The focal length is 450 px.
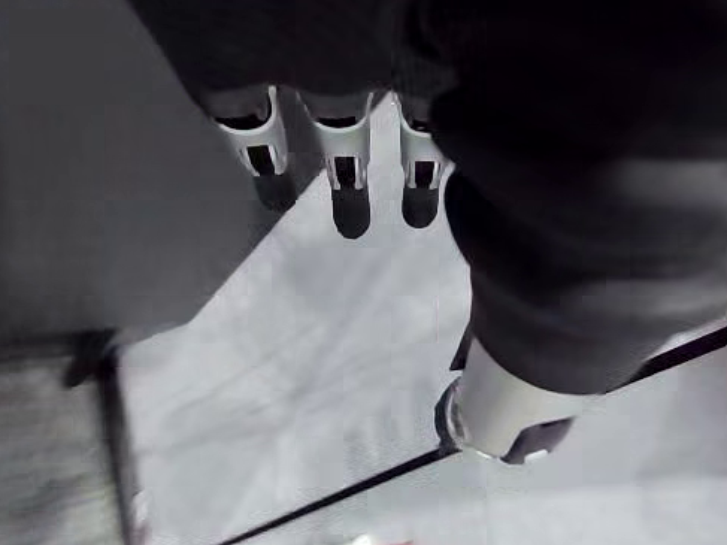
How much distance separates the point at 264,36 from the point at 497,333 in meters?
0.068

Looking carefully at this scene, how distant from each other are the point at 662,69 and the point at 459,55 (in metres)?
0.027

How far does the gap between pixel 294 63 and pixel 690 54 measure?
0.198ft

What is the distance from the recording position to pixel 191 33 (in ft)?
0.262

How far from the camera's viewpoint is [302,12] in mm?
72

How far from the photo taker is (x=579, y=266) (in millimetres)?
63

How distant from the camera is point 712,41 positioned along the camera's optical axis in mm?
42

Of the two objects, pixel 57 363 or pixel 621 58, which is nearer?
pixel 621 58

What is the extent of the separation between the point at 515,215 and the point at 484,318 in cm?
3.2

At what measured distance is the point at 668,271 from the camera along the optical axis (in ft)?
0.196

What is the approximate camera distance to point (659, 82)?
46 mm

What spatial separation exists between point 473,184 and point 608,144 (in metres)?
0.022

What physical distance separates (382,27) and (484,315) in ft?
0.177

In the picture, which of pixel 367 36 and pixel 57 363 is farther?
pixel 57 363

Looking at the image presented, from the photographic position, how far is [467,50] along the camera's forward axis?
61 mm

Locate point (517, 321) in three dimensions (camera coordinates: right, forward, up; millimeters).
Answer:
(28, 79, -9)

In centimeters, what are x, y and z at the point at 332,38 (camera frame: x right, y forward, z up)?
(-0.5, 7.5, 3.7)

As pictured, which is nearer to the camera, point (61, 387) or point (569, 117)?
point (569, 117)

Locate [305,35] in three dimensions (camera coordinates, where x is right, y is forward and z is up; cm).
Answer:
(-0.9, 7.5, 3.8)

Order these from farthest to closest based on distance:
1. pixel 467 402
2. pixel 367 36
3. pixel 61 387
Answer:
pixel 61 387 > pixel 467 402 > pixel 367 36

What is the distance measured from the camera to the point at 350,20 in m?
0.070

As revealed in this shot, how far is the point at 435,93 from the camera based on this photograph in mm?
72

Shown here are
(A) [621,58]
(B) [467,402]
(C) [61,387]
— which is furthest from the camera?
(C) [61,387]
